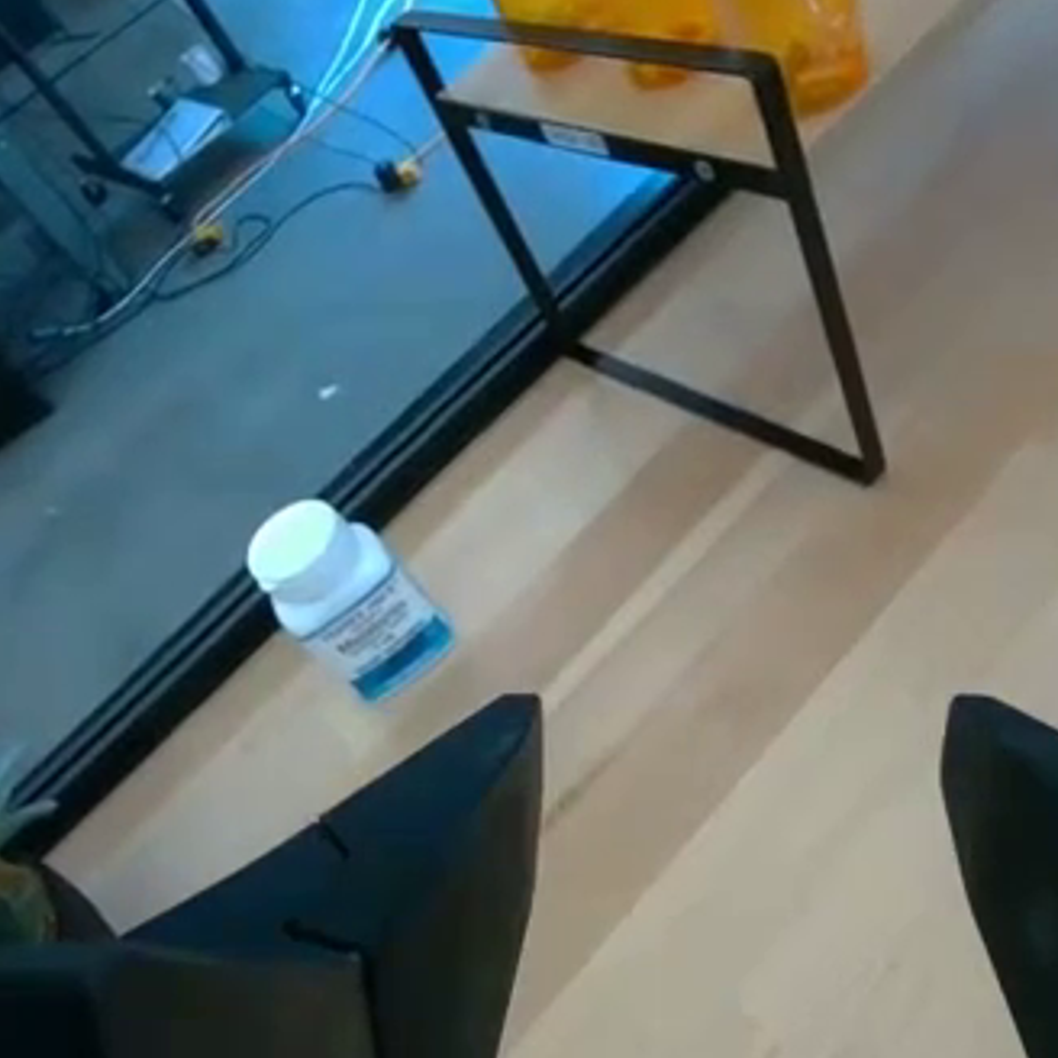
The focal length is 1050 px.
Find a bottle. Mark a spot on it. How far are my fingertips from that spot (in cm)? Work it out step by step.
Where the fingertips would meet: pixel (741, 759), depth ≈ 11.0 cm
Bottle: pixel (353, 604), depth ≈ 41.2 cm
Forward = object depth - fingertip depth = 41.2 - 11.0 = 30.2 cm
Right of the fingertips ≈ -12.5 cm
Down from the fingertips ≈ -0.8 cm
Distance = √(forward² + right² + down²) = √(30.2² + (-12.5)² + (-0.8)²) = 32.7 cm
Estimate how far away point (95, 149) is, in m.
3.172
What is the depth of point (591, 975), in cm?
34.5
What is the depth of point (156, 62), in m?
3.404
